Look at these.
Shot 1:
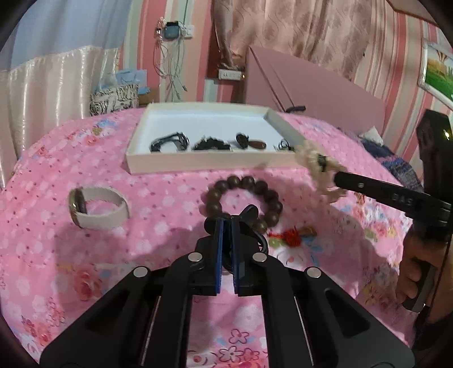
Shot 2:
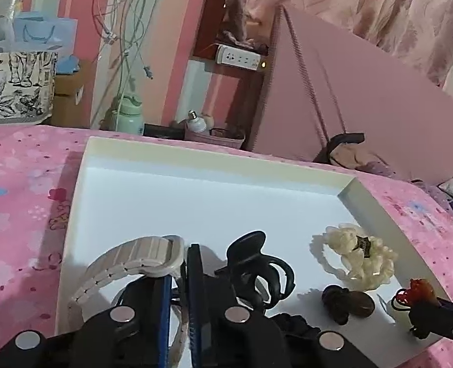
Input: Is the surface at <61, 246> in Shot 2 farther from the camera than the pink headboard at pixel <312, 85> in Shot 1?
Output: nope
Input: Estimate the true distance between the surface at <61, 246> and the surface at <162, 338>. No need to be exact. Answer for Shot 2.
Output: approximately 15 centimetres
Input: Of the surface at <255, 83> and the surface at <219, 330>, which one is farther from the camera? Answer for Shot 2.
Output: the surface at <255, 83>
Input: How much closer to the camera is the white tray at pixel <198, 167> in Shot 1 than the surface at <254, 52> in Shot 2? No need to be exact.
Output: 70 centimetres
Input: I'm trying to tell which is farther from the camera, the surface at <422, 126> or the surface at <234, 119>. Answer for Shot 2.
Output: the surface at <422, 126>
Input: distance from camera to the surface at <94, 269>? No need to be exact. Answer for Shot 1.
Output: approximately 11 centimetres
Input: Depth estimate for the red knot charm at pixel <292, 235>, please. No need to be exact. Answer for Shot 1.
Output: approximately 18 centimetres
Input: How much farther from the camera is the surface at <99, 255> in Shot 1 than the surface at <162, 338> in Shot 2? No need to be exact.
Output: 6 centimetres
